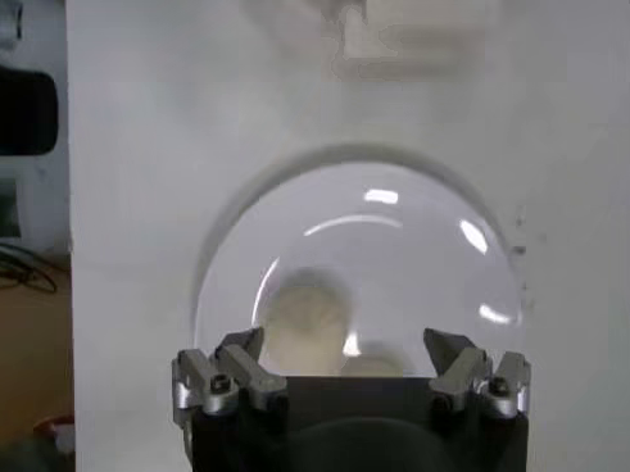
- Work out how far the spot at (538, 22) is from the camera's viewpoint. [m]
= 0.440
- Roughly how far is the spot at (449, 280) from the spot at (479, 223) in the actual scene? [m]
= 0.063
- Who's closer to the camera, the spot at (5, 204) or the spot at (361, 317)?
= spot at (361, 317)
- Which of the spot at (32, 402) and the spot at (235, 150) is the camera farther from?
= spot at (32, 402)
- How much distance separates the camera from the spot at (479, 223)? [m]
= 0.407
